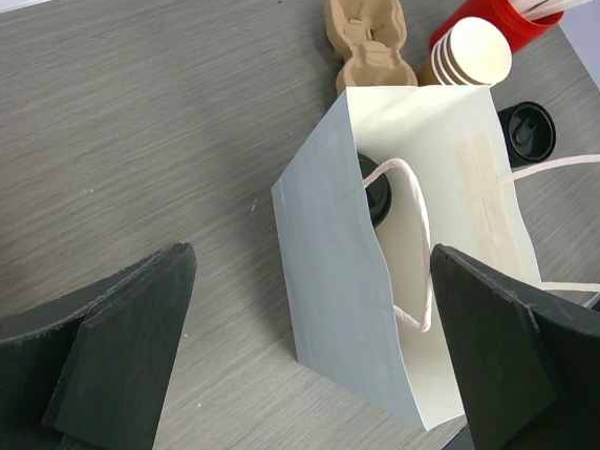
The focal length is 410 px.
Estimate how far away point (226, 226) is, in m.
0.48
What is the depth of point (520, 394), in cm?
8.5
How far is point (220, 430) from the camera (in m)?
0.43
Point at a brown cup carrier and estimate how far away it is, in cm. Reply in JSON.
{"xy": [363, 12], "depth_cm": 57.4}
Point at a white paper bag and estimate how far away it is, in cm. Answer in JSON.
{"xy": [348, 272], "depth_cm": 29.5}
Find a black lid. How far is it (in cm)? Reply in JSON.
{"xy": [379, 192], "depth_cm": 40.7}
